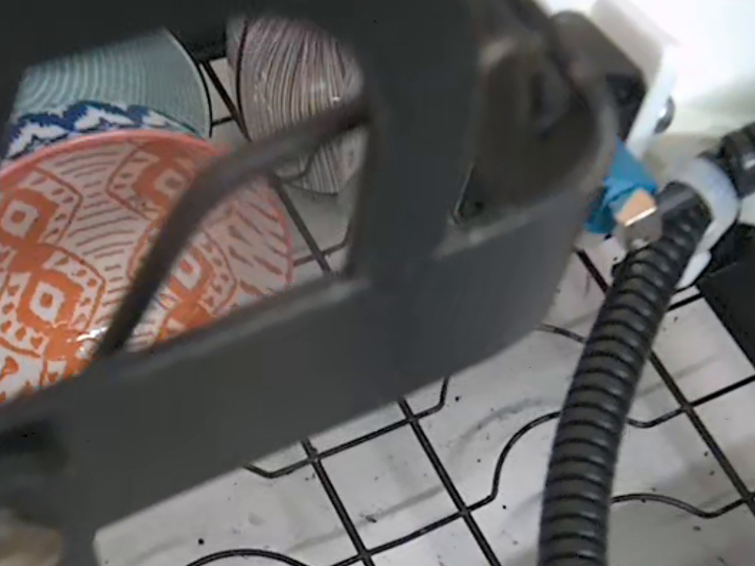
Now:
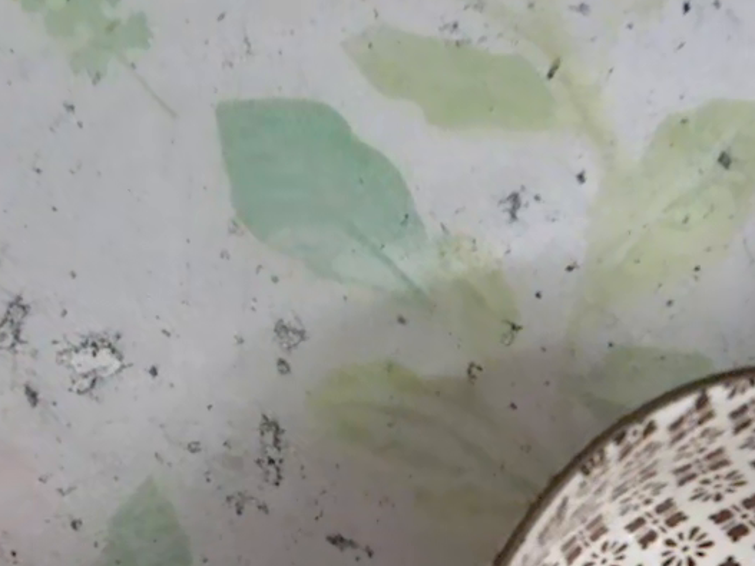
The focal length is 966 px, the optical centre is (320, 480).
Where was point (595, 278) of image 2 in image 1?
out of view
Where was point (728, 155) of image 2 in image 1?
out of view
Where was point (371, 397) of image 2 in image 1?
out of view
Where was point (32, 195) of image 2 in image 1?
out of view
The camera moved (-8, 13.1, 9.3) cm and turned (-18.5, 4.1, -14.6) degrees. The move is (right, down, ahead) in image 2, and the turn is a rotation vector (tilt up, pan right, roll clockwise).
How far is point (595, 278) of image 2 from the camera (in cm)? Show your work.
In image 1: out of view, so can't triangulate
Depth ~ 20.3 cm
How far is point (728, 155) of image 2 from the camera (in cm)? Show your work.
In image 1: out of view, so can't triangulate
Depth ~ 21.4 cm
